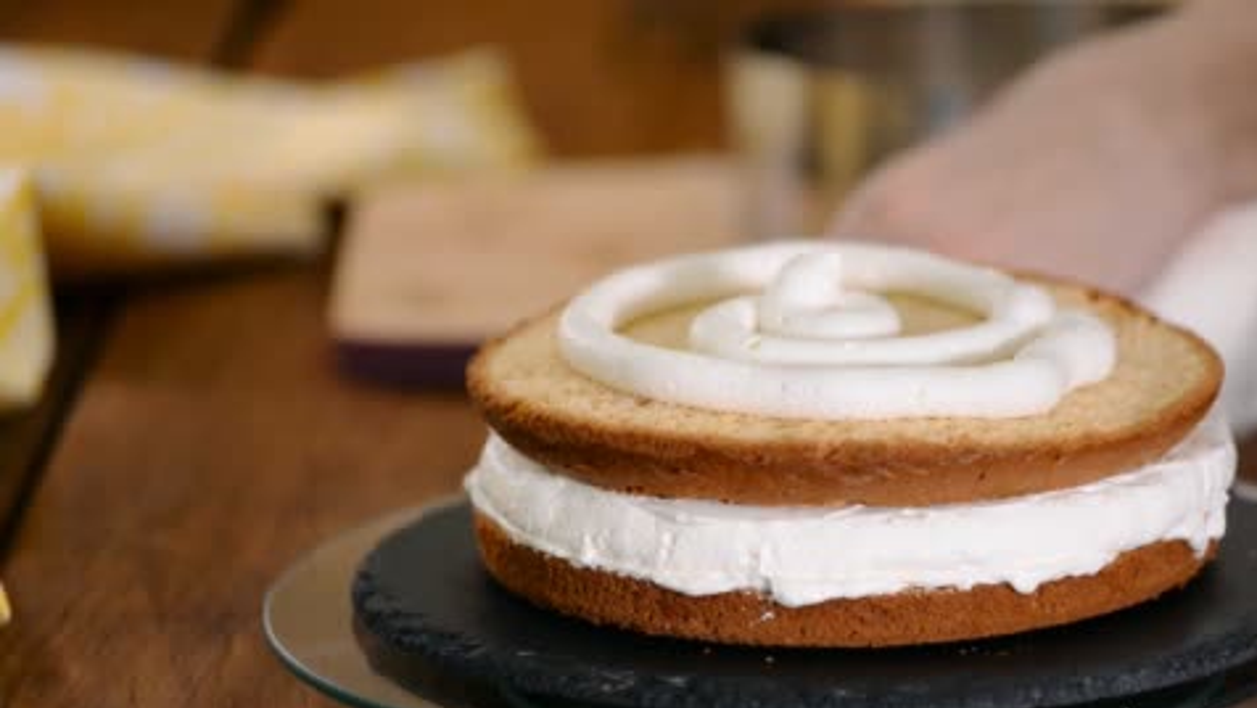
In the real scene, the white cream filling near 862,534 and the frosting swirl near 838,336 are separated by 70 millimeters, point to point.
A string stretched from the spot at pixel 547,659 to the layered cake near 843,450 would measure 89 millimeters.
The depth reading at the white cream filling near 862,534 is 847 millimeters.
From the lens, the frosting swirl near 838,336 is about 894 millimeters away.
